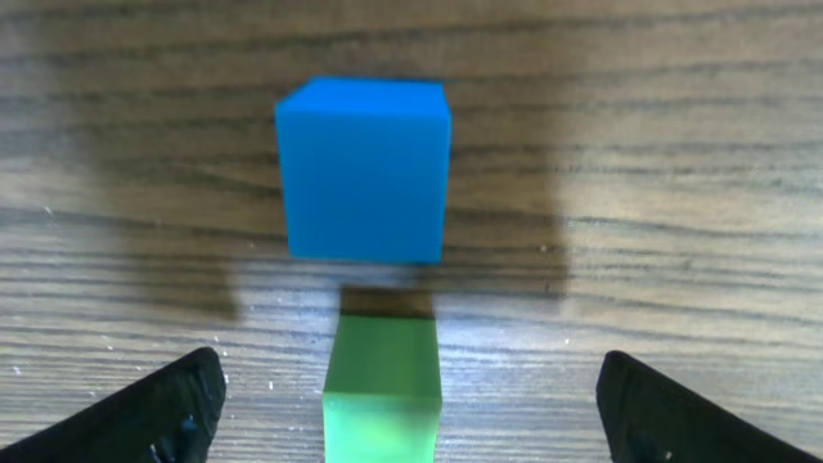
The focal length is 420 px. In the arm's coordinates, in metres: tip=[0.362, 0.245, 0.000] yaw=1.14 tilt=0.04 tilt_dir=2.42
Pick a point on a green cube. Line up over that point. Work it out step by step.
Green cube: at (381, 394)
Going straight down, the gripper lands at: (411, 365)
Error right in the picture ≈ -0.006 m
Error up in the picture ≈ -0.001 m
Picture right, in the arm's axes = (cos(yaw), sin(yaw)) = (cos(1.14), sin(1.14)) = (0.418, 0.909)
Picture up, in the arm's axes = (-sin(yaw), cos(yaw)) = (-0.909, 0.418)
Move = error right · picture right + error up · picture up = -0.006 · (0.418, 0.909) + (-0.001) · (-0.909, 0.418) = (-0.002, -0.006) m
New position = tip + move = (0.362, 0.245) + (-0.002, -0.006) = (0.360, 0.239) m
Distance to move = √((-0.002)² + (-0.006)²) = 0.006 m
Lined up already (within 0.02 m)? 0.006 < 0.02, so yes
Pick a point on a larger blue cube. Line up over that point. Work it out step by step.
Larger blue cube: at (364, 127)
Going straight down, the gripper lands at: (411, 365)
Error right in the picture ≈ -0.008 m
Error up in the picture ≈ 0.057 m
Picture right, in the arm's axes = (cos(yaw), sin(yaw)) = (cos(1.14), sin(1.14)) = (0.418, 0.909)
Picture up, in the arm's axes = (-sin(yaw), cos(yaw)) = (-0.909, 0.418)
Move = error right · picture right + error up · picture up = -0.008 · (0.418, 0.909) + 0.057 · (-0.909, 0.418) = (-0.055, 0.017) m
New position = tip + move = (0.362, 0.245) + (-0.055, 0.017) = (0.307, 0.262) m
Distance to move = √((-0.055)² + 0.017²) = 0.058 m
Lined up already (within 0.02 m)? 0.058 ≥ 0.02, so no
